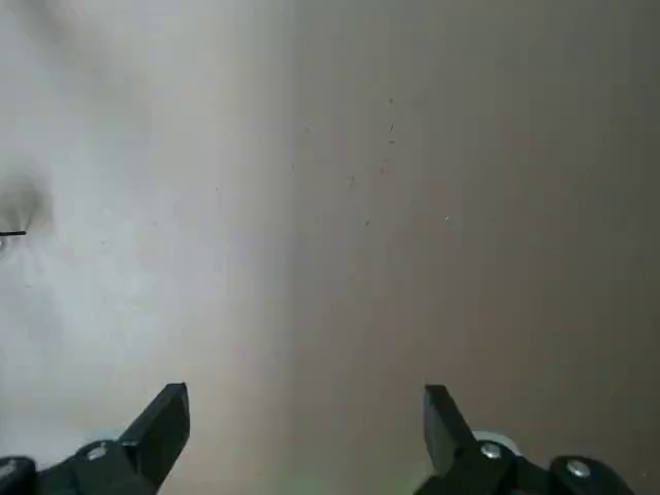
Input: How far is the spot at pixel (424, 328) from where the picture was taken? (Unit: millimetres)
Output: 596 millimetres
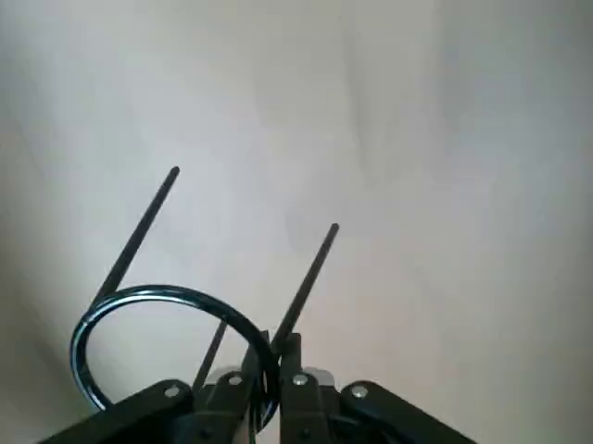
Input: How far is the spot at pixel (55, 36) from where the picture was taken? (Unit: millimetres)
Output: 283 millimetres
